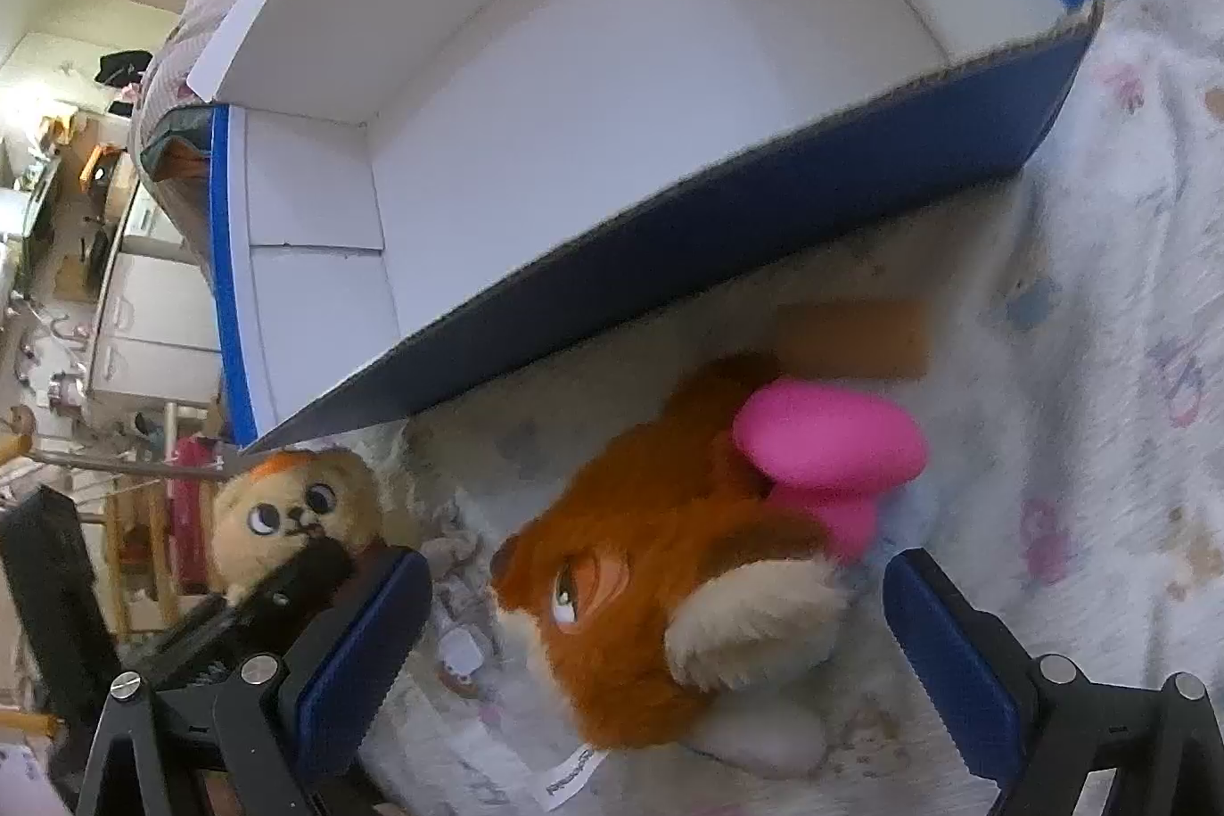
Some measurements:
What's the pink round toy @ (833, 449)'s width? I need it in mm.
~35 millimetres.
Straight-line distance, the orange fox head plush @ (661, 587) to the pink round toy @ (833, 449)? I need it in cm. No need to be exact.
~5 centimetres.
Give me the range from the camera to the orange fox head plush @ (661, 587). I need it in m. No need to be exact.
~0.12 metres.
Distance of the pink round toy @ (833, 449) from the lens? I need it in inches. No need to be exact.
~4 inches.
